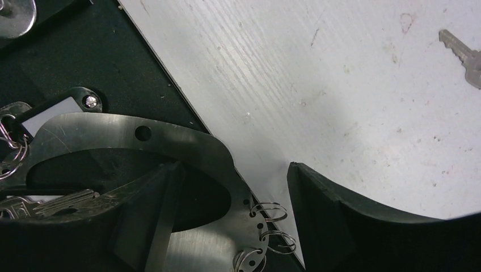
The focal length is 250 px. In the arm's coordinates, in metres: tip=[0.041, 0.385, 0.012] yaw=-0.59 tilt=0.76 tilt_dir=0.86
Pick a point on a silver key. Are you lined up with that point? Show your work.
Silver key: at (446, 35)
Spot straight below the gripper: (233, 165)
Gap right in the image ~ 0.143 m
Gap up in the image ~ 0.083 m
Image right, in the arm's axes = (cos(yaw), sin(yaw)) = (cos(-0.59), sin(-0.59)) = (0.831, -0.556)
Image up, in the arm's axes = (-sin(yaw), cos(yaw)) = (0.556, 0.831)
Move = gap right * image right + gap up * image up = 0.143 * (0.831, -0.556) + 0.083 * (0.556, 0.831) = (0.165, -0.011) m
Goal = tip + move = (0.041, 0.385) + (0.165, -0.011) = (0.206, 0.374) m
Distance to move = sqrt(0.165**2 + (-0.011)**2) = 0.165 m
Lined up (within 0.02 m)? 0.165 >= 0.02, so no
